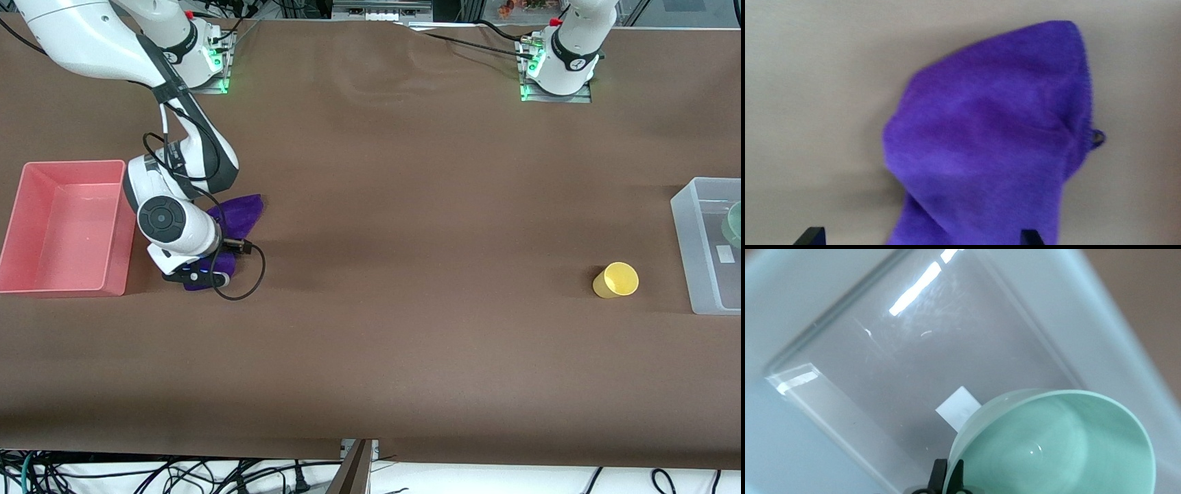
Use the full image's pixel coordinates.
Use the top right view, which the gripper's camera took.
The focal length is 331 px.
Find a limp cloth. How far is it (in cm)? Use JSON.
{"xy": [988, 200], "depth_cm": 18.7}
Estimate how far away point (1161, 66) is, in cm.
21.5
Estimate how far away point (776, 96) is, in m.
0.19
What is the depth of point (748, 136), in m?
0.20
